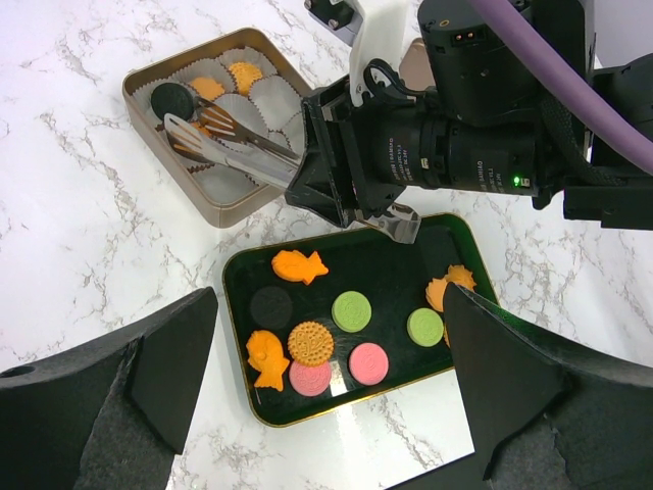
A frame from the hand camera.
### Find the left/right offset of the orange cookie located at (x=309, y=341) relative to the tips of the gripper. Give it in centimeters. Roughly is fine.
left by 2 centimeters

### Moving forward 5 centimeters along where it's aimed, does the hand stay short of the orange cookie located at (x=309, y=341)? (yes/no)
yes

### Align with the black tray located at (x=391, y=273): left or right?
right

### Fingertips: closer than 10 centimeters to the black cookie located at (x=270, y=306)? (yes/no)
no

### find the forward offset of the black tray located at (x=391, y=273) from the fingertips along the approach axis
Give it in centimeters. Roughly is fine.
20 centimeters

